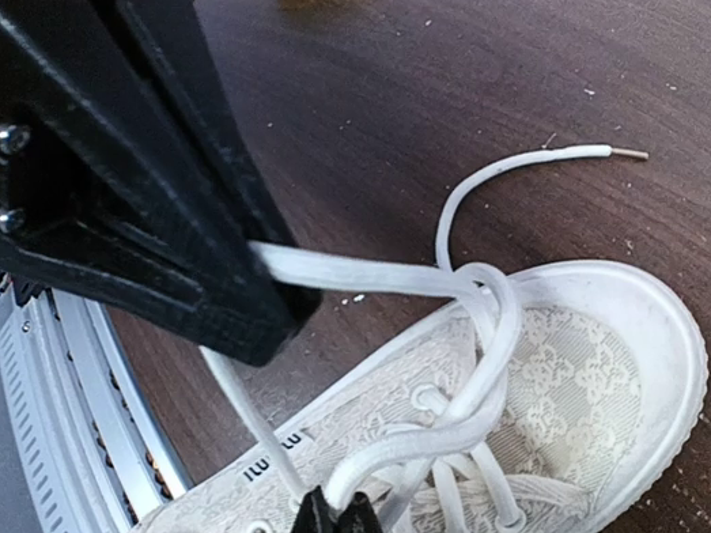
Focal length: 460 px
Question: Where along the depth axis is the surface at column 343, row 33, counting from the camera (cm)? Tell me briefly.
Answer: I'd say 30.3cm.

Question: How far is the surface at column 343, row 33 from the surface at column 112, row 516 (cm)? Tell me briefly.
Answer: 34.9cm

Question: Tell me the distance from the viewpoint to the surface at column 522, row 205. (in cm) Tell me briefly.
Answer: The surface at column 522, row 205 sits about 20.1cm away.

